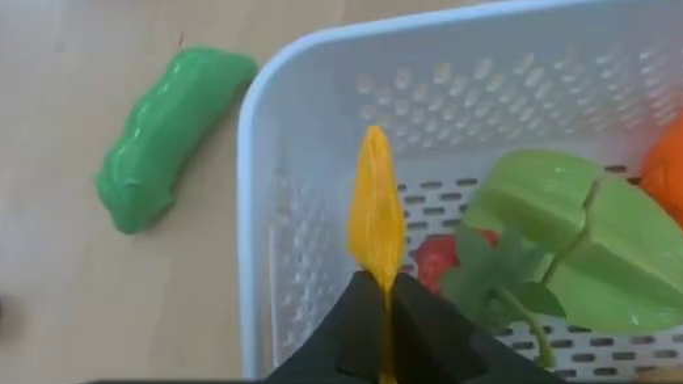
If the gripper is at the image centre, which way, left or right, must it move in the image to get away from the green pod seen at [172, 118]?
Answer: right
Moving the green pod which way, left or right, would make it less off-centre in the picture?
Answer: right
